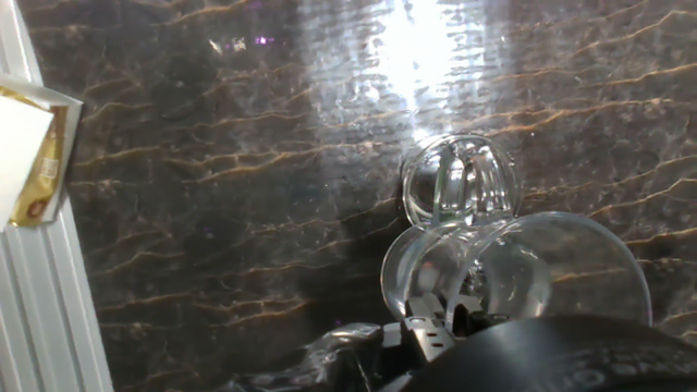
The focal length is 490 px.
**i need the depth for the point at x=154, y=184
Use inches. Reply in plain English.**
18.8 inches from the camera.

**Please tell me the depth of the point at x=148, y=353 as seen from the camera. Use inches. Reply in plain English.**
That's 19.9 inches.

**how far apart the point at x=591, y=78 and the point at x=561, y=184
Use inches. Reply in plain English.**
I'd say 3.8 inches.

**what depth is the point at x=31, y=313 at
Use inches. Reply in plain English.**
The depth is 20.1 inches.

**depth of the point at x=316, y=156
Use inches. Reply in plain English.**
18.3 inches, roughly.

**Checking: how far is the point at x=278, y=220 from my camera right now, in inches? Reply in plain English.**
Maybe 18.8 inches.

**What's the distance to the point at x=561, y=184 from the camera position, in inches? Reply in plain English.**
Somewhere near 17.9 inches.

